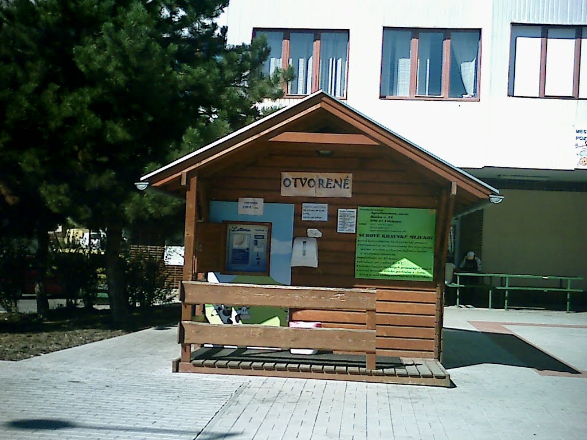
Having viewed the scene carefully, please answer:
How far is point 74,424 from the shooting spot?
644cm

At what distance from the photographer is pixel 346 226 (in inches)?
386

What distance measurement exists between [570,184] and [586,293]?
3195 mm

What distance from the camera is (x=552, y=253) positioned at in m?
20.4

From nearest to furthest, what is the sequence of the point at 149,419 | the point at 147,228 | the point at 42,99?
the point at 149,419, the point at 42,99, the point at 147,228

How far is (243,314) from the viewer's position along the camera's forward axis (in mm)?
10000

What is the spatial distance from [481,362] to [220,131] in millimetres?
6007

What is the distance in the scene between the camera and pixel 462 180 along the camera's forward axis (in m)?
8.76

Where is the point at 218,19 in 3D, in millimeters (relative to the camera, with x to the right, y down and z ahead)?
(-1870, -5008, 17875)

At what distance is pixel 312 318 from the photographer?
998 centimetres

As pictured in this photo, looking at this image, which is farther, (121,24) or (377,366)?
(121,24)

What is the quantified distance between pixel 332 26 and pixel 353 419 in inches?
506

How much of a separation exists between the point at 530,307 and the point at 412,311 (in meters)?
11.5

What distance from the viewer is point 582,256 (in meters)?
20.3

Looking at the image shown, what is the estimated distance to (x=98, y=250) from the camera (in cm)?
1689

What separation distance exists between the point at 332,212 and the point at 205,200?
5.79 feet

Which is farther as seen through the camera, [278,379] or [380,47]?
[380,47]

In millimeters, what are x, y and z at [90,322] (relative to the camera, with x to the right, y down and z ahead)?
(-4069, 2066, 14359)

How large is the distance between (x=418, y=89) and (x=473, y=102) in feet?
4.47

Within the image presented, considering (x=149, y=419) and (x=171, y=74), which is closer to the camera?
(x=149, y=419)

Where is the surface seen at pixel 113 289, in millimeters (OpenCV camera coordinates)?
(-3685, 1424, 14617)

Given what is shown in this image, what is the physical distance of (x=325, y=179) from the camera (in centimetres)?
983

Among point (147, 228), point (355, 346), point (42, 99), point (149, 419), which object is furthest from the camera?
point (147, 228)
